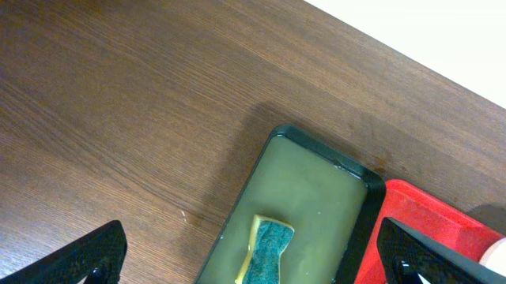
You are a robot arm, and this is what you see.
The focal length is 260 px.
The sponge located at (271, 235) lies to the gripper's right.
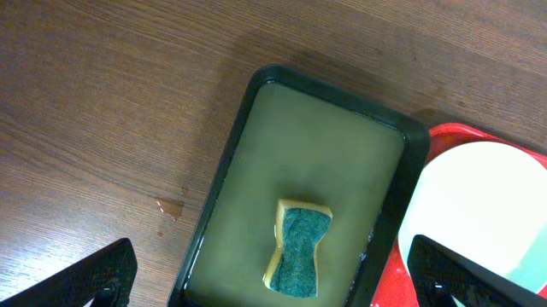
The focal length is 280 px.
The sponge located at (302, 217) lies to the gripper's right.
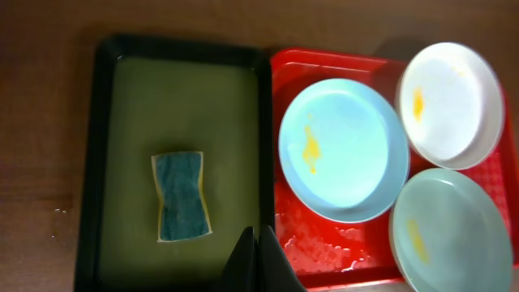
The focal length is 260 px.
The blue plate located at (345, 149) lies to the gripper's right.
